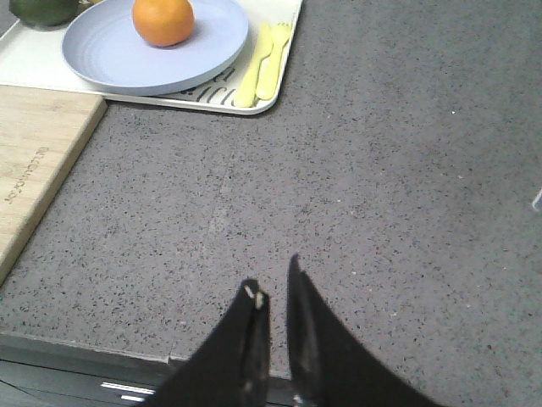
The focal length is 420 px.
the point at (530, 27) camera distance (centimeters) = 54.7
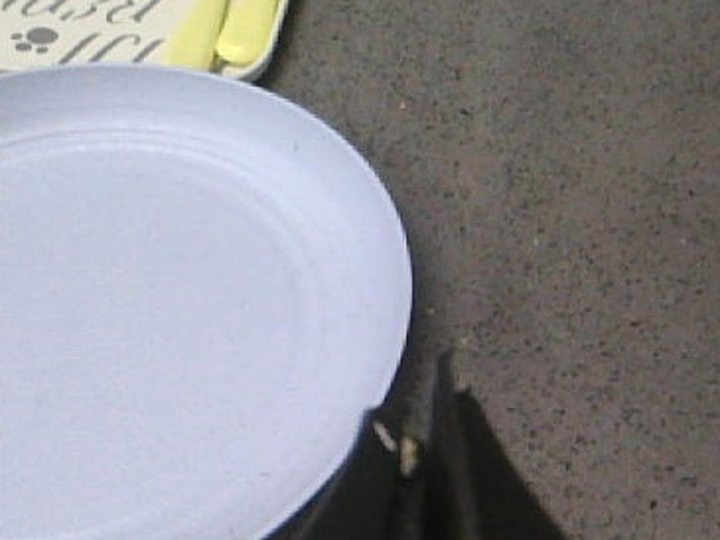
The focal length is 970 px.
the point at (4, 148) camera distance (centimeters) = 37.8
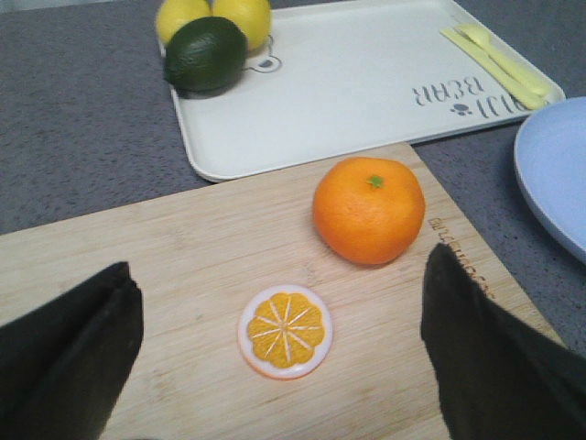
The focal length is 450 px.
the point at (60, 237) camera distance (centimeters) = 31.0
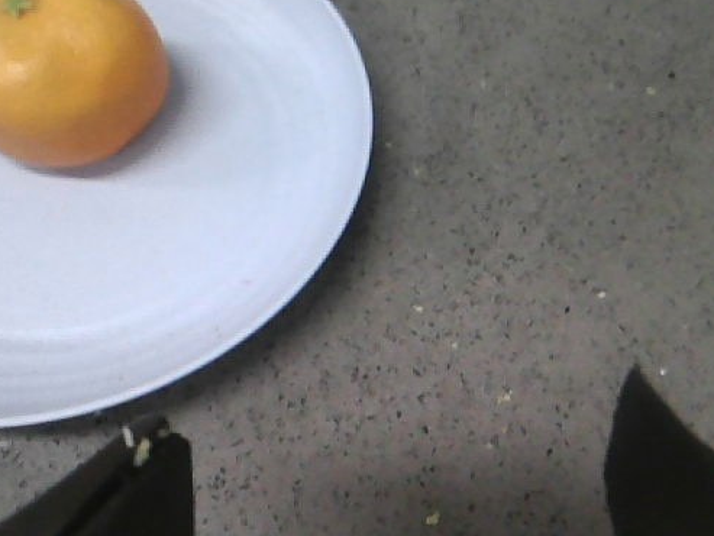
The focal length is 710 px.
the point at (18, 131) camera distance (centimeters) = 23.6
